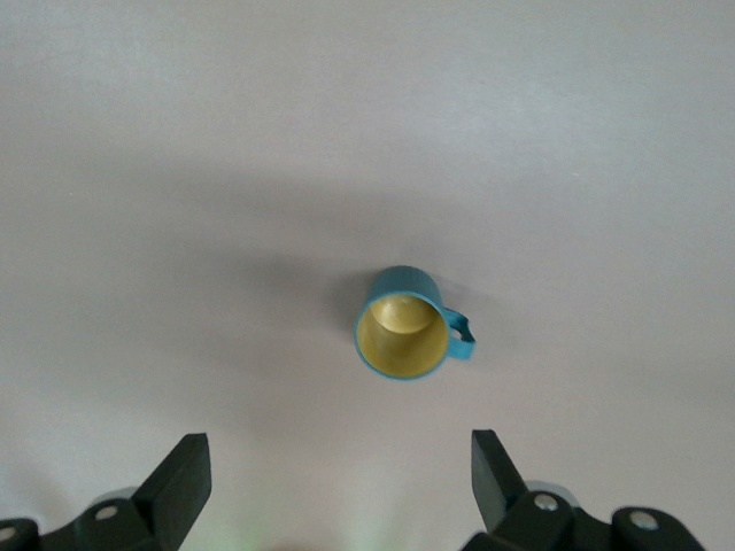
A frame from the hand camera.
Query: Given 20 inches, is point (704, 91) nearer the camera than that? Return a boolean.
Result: True
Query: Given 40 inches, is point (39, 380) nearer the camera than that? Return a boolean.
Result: True
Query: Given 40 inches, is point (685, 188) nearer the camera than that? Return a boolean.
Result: True
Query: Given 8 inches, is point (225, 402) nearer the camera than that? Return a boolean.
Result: False
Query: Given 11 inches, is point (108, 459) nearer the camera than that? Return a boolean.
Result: False
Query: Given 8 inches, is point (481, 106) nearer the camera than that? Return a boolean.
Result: False
